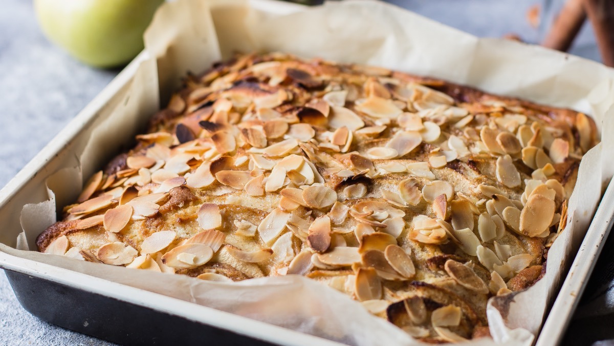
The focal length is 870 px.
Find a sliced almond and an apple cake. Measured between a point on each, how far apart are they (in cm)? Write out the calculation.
Sliced almond: at (188, 256), depth: about 35.6 cm
Apple cake: at (337, 186), depth: about 37.6 cm
Difference across the image: about 6.8 cm
Depth difference = 37.6 - 35.6 = 2.0 cm
Total distance = sqrt(difference across the image^2 + depth difference^2) = sqrt(6.8^2 + 2.0^2) = 7.1 cm
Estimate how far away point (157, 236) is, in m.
0.368
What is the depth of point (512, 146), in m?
0.409
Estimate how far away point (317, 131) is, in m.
0.414
